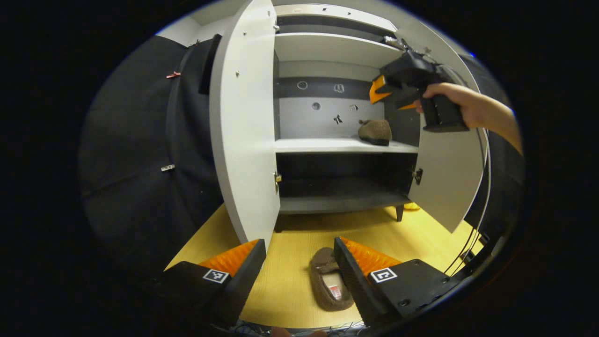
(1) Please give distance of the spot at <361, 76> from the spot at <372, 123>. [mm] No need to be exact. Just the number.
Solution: 386
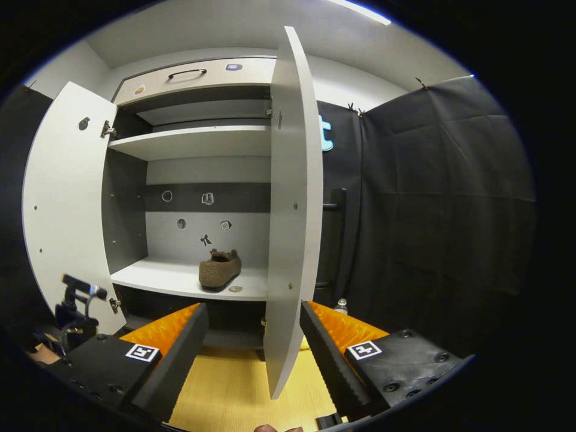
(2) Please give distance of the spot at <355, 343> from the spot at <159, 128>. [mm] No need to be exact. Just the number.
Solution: 867
